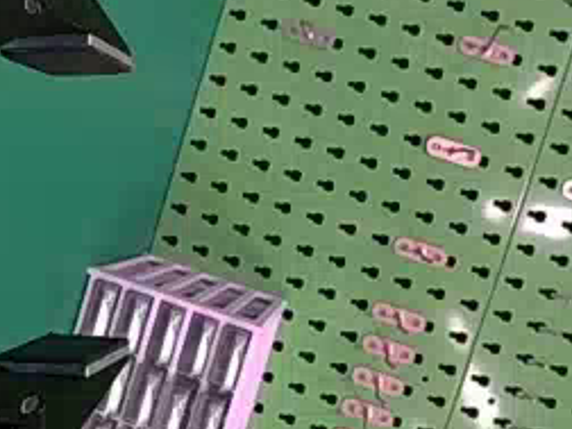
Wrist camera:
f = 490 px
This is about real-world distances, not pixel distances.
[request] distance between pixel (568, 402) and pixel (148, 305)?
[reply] 58.9 cm
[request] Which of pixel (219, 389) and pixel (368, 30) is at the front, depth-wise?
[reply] pixel (219, 389)
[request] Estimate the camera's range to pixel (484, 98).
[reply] 66.0 cm
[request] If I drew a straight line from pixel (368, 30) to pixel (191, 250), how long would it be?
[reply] 41.4 cm
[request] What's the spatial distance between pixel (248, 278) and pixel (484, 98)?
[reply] 42.9 cm
